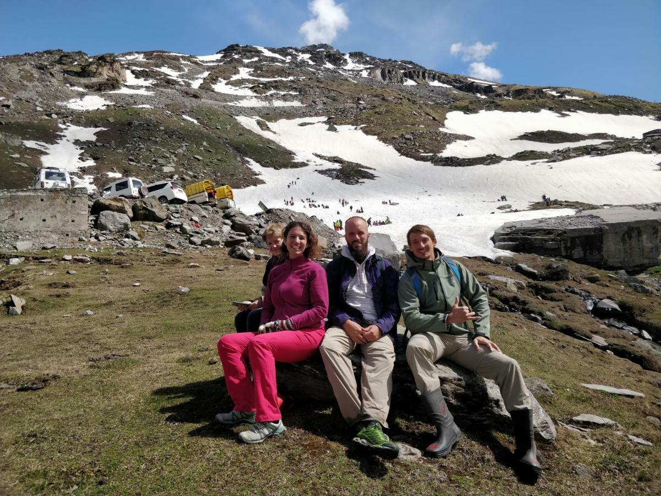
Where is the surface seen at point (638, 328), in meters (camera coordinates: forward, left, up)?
(14.14, -11.66, -3.06)

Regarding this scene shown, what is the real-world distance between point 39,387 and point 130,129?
5693cm

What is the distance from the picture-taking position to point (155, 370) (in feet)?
21.7

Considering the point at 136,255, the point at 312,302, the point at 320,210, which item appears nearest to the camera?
the point at 312,302

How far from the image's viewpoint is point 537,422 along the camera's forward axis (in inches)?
172

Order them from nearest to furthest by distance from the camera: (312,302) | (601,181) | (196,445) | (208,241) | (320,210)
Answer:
(196,445), (312,302), (208,241), (320,210), (601,181)

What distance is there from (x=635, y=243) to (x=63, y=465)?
31.2 metres

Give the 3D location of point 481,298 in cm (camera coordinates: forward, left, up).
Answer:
(502, -203, -68)

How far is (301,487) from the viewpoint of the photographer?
3416mm

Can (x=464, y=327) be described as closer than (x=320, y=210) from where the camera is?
Yes

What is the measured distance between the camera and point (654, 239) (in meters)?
24.5

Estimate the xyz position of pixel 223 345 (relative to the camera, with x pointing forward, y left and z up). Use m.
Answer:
(4.54, 1.30, -1.18)

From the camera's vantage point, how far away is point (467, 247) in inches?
1037

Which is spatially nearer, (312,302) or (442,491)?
(442,491)

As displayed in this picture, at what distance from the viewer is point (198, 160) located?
165ft

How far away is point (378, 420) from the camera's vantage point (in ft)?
13.4

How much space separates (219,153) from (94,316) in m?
47.8

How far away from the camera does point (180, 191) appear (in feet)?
93.5

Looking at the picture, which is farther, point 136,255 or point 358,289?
point 136,255

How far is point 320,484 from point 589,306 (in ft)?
56.6

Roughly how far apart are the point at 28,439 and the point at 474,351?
5.28 m

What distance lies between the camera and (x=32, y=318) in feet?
33.7

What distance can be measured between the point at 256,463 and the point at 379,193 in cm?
4661
